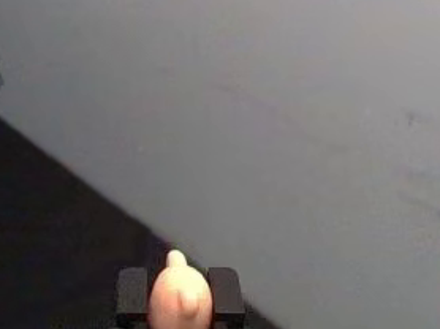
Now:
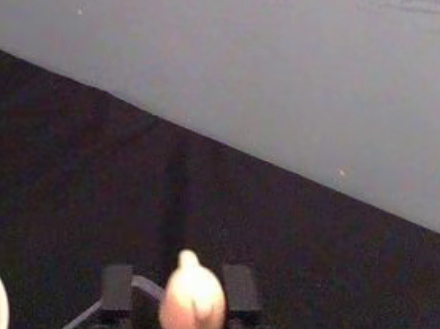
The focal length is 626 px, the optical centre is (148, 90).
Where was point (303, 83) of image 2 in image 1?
[334, 266]
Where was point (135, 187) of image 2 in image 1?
out of view
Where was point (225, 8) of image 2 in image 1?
[275, 181]
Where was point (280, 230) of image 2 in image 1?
out of view
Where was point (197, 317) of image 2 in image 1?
moved
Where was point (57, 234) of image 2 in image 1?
out of view
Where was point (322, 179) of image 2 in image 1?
out of view
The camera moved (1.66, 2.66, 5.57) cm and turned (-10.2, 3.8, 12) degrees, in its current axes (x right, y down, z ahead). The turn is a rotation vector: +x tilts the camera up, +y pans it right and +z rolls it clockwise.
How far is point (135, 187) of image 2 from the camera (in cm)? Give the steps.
In image 1: out of view, so can't triangulate
Estimated depth ≈ 47.9 cm
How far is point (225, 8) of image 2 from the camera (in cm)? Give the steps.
In image 1: (275, 181)
Lens distortion: small
Corrected for the turn = (275, 181) rotated by (10.2, -3.8, -12) degrees = (236, 46)
Shift in y = 46 − 8 = 38 px
Pixels from centre = 46 − 90 = -44 px
Depth = (focal length × move down − pixels from centre × move ahead) ÷ shift = (626 × 2.66 − (-44) × 5.57) ÷ 38 = (1665.16 − (-245.08)) ÷ 38 = 1910.24 ÷ 38 = 50.3 cm
